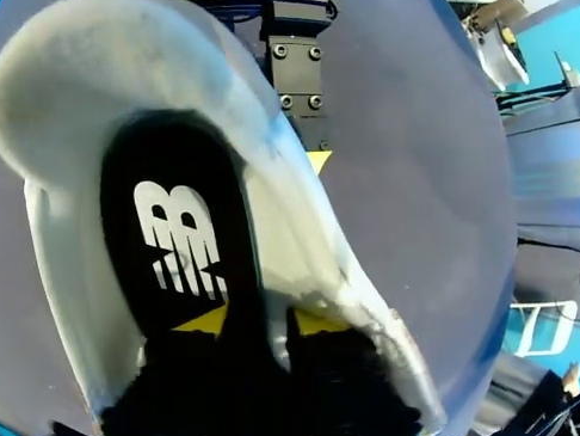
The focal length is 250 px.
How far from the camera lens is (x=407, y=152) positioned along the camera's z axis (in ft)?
0.584

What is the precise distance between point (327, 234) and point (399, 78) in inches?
7.04

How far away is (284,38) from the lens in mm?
78

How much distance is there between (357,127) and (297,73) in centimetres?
9.3

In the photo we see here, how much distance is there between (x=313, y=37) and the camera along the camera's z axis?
81 mm

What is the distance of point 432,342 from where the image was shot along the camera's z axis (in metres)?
0.197

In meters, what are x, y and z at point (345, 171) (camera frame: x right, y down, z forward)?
(0.037, -0.030, 0.162)

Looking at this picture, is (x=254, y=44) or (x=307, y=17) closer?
(x=307, y=17)

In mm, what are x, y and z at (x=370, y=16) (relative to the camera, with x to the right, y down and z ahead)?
(82, -185, 171)

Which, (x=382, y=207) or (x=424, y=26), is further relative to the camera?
(x=424, y=26)

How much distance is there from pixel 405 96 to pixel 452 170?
80mm

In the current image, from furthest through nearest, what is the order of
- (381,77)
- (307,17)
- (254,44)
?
(381,77), (254,44), (307,17)

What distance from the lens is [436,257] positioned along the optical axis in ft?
0.623

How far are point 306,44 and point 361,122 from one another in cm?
9.5

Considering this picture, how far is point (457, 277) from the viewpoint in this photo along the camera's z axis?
20.1 centimetres

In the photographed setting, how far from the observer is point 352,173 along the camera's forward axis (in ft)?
0.538

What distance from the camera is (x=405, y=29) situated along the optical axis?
0.601 feet

